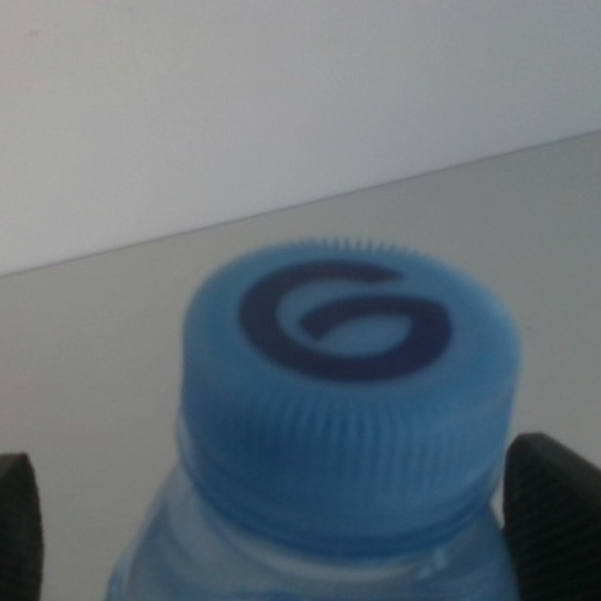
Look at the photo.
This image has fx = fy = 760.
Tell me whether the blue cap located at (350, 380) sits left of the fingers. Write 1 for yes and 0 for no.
0
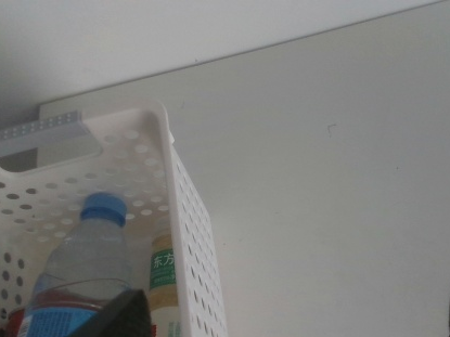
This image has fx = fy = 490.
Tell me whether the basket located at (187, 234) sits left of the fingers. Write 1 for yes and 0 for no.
1
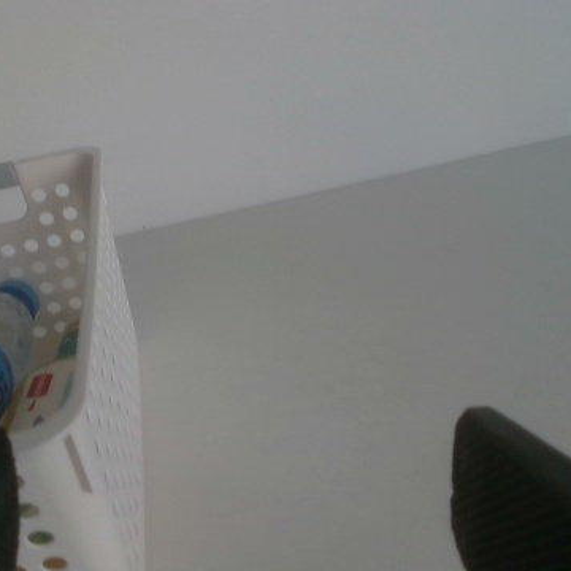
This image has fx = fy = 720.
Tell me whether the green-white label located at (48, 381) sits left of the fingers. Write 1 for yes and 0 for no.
1
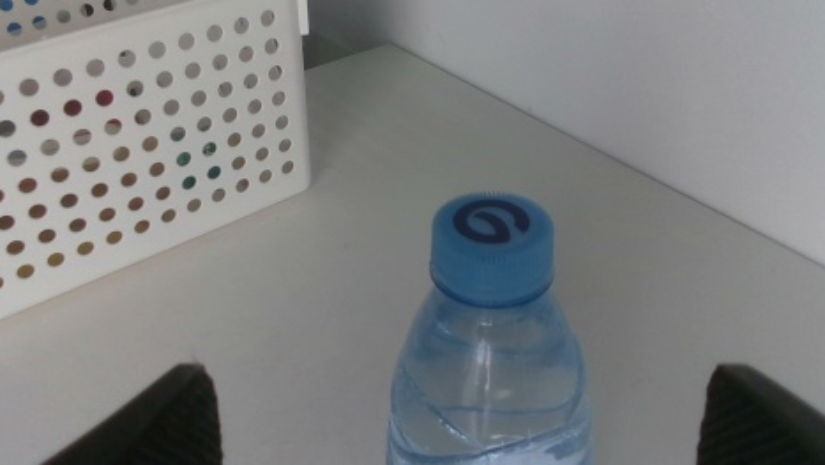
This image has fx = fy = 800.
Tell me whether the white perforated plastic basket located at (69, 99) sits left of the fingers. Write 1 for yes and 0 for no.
1
